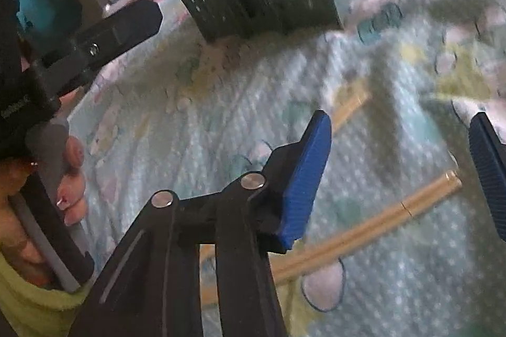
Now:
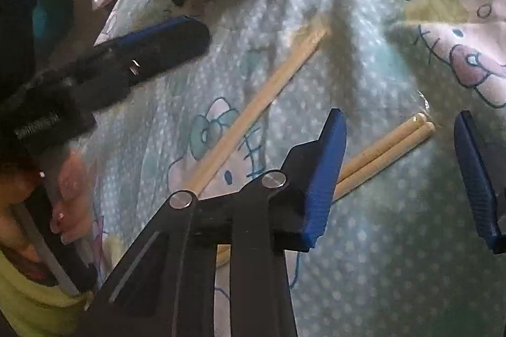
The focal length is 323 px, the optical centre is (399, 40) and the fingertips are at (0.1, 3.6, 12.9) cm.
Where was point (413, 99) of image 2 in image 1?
[444, 160]
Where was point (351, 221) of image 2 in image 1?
[393, 255]
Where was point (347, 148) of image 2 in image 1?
[388, 197]
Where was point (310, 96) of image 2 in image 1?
[353, 151]
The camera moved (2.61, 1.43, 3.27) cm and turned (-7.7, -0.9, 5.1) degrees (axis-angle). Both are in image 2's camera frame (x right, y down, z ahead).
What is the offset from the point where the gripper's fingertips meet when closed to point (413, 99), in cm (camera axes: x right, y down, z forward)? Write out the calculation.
In image 1: (444, 160)
Lens distortion: too large to triangulate
Depth ≈ 14.1 cm
Right of the camera = (x − centre x) × depth ÷ focal length = (413 − 399) × 14.1 ÷ 323 = 0.6 cm
Down from the camera = (y − centre y) × depth ÷ focal length = (99 − 40) × 14.1 ÷ 323 = 2.6 cm
Offset = (right, down, depth) − fingertips = (0.6, 2.6, 14.1) − (0.1, 3.6, 12.9) = (0.5, -1.0, 1.2) cm
Between the fingers? maybe
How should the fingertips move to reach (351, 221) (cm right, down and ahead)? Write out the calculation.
In image 1: (393, 255)
Lens distortion: too large to triangulate
Depth ≈ 11.3 cm
Right of the camera ≈ -1.9 cm
Down from the camera ≈ 7.3 cm
Offset = (right, down, depth) − fingertips = (-1.9, 7.3, 11.3) − (0.1, 3.6, 12.9) = (-2.0, 3.7, -1.6) cm
Between the fingers? no
